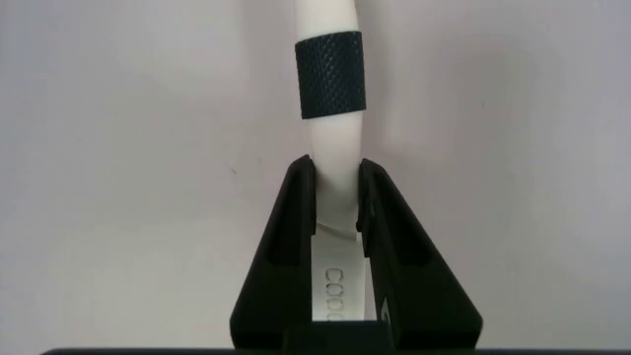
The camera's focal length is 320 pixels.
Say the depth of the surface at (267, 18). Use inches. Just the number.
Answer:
5.7
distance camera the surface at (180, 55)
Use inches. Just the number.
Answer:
5.8
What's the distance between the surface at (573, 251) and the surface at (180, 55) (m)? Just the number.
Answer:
0.217
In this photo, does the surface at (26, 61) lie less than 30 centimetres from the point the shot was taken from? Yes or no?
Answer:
Yes.
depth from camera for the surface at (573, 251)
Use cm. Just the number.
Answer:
16.5
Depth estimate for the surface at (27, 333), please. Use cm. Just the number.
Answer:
17.2
